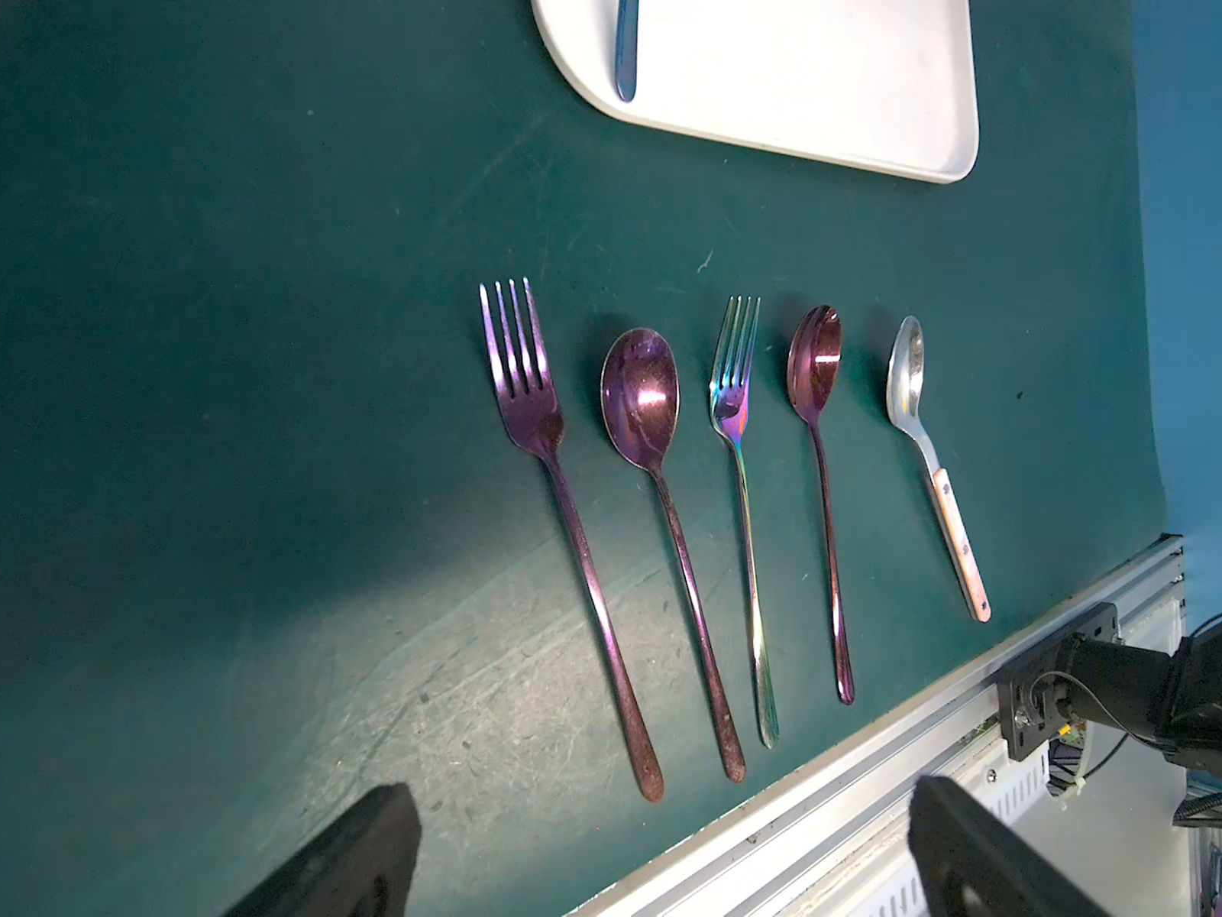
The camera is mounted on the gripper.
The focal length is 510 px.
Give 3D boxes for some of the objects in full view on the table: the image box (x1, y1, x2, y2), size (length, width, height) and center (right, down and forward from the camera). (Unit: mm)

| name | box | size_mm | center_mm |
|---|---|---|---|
| purple metal spoon | [601, 329, 746, 783] | [179, 32, 18] | [20, 40, 223] |
| purple metal spoon | [787, 305, 855, 705] | [208, 32, 18] | [121, 31, 269] |

